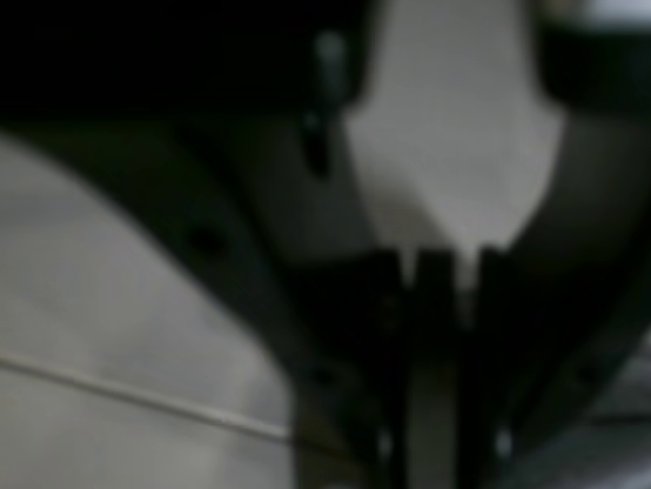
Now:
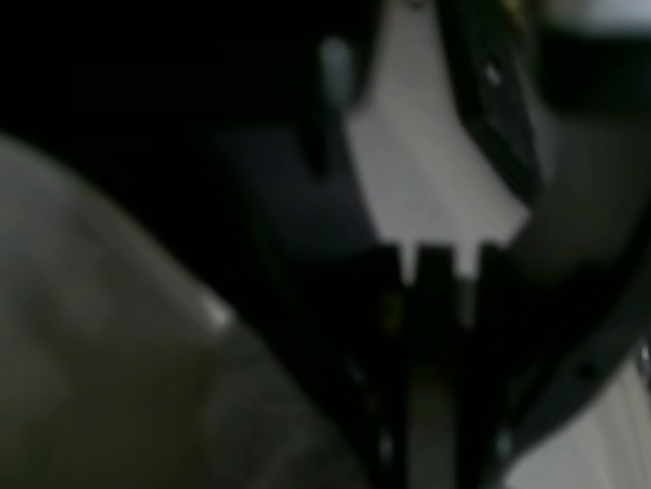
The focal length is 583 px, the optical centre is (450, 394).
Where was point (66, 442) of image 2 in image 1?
hidden
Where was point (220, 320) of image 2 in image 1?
hidden
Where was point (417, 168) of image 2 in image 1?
out of view
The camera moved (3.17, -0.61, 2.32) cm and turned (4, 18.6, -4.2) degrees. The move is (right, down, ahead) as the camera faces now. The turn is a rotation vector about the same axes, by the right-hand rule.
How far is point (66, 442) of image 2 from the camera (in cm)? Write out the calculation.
In image 1: hidden, so can't triangulate
Estimated depth ≈ 12.0 cm
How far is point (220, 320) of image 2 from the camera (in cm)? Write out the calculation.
In image 1: hidden, so can't triangulate
Estimated depth ≈ 16.5 cm
